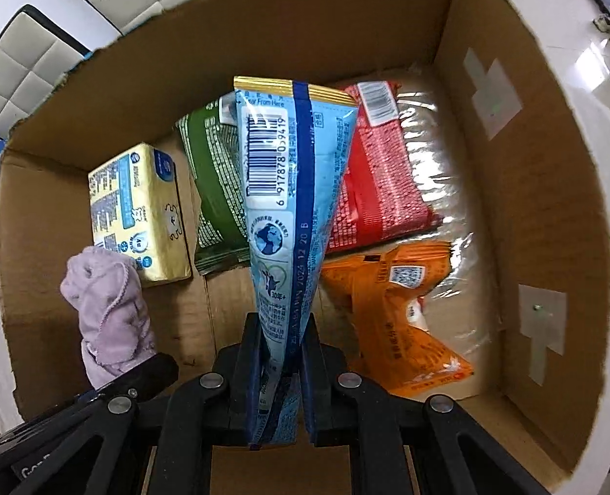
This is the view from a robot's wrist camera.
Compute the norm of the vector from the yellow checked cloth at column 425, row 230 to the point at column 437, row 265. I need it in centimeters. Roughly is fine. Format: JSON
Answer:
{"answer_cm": null}
Which is farther from the spot the photo was taken from, the open cardboard box at column 524, row 217 or the point at column 50, row 405? Format: JSON
Answer:
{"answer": "point at column 50, row 405"}
Give a pixel on the green pack, and its distance along the optical axis in centimeters. Format: JSON
Answer:
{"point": [212, 187], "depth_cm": 16}
Do you have the blue pouch in sight? Format: JSON
Answer:
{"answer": true}
